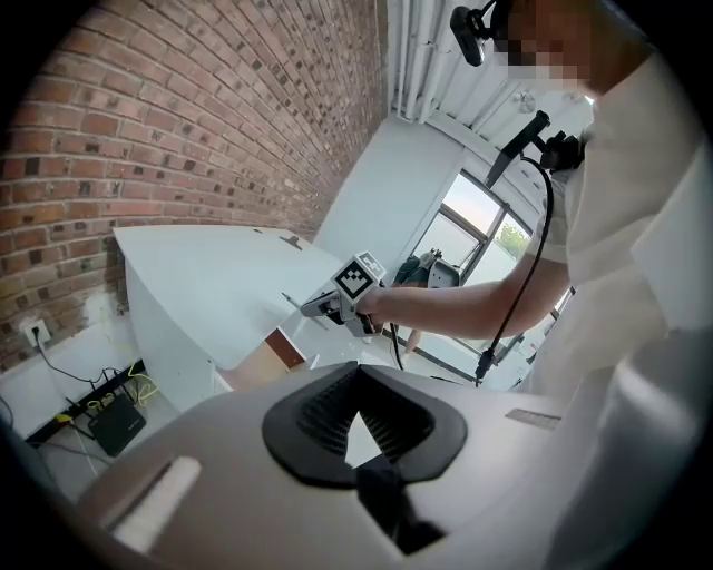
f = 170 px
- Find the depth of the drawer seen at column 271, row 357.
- 594 mm
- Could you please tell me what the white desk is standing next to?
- A brick wall
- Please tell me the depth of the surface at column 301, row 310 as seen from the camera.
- 363 mm
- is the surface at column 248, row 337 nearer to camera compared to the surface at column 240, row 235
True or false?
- True
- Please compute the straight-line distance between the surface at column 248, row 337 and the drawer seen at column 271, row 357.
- 359 mm
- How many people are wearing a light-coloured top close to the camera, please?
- Just one person
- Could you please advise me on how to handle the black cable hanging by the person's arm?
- Keep it slack and clear of the moving gripper so that it doesn't snag or get pulled.
